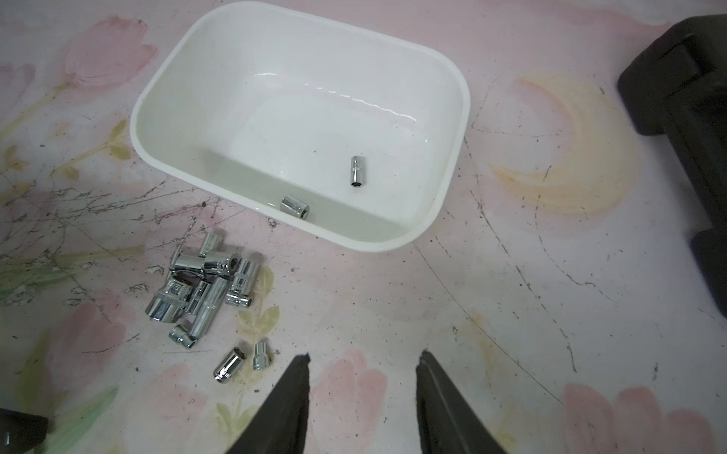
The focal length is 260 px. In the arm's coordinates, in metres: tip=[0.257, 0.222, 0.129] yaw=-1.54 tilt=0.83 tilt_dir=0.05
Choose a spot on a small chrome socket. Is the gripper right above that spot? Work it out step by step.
Small chrome socket: pixel (289, 202)
Where the gripper would land: (363, 347)
Error right in the image ≈ -0.070 m
Error up in the image ≈ 0.116 m
Image right, in the arm's axes = (cos(yaw), sin(yaw)) = (cos(-1.54), sin(-1.54)) = (0.031, -1.000)
Image up, in the arm's axes = (-sin(yaw), cos(yaw)) = (1.000, 0.031)
Move = error right × image right + error up × image up = -0.070 × (0.031, -1.000) + 0.116 × (1.000, 0.031) = (0.114, 0.074) m
Goal = tip + move = (0.257, 0.222) + (0.114, 0.074) = (0.371, 0.296) m
Distance to move = √(0.114² + 0.074²) = 0.136 m
Lined up (within 0.02 m)? 0.136 ≥ 0.02, so no
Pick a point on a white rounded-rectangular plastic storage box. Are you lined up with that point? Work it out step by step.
White rounded-rectangular plastic storage box: pixel (281, 92)
Where the gripper would land: (363, 347)
Error right in the image ≈ -0.091 m
Error up in the image ≈ 0.238 m
Image right, in the arm's axes = (cos(yaw), sin(yaw)) = (cos(-1.54), sin(-1.54)) = (0.031, -1.000)
Image up, in the arm's axes = (-sin(yaw), cos(yaw)) = (1.000, 0.031)
Move = error right × image right + error up × image up = -0.091 × (0.031, -1.000) + 0.238 × (1.000, 0.031) = (0.235, 0.098) m
Goal = tip + move = (0.257, 0.222) + (0.235, 0.098) = (0.492, 0.320) m
Distance to move = √(0.235² + 0.098²) = 0.255 m
Lined up (within 0.02 m)? 0.255 ≥ 0.02, so no
